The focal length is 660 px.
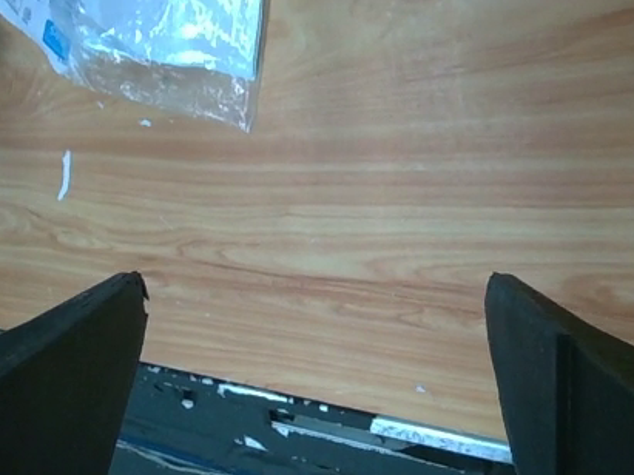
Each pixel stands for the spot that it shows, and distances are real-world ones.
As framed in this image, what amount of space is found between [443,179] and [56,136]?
0.198 meters

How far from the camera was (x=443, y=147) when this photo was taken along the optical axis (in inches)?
8.82

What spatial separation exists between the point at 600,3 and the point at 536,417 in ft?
0.412

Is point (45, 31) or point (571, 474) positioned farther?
point (45, 31)

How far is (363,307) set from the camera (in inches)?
10.82

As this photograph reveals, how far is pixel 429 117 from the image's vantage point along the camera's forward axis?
0.222 metres

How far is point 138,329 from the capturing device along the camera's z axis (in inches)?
5.74

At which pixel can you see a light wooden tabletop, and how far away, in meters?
(617, 62), 0.184 meters

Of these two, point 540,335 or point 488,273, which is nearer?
point 540,335

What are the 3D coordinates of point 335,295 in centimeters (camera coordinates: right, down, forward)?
(0.8, 2.4, 28.0)

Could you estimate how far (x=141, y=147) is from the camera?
29.8 centimetres

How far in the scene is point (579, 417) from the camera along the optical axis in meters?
0.090

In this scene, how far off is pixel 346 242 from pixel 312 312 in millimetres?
43

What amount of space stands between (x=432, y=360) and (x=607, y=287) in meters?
0.078

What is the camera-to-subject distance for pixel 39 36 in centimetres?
27.1

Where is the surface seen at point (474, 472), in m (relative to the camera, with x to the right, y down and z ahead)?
(0.067, 0.100, 0.286)

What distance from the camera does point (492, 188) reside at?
222mm

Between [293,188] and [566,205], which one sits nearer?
[566,205]
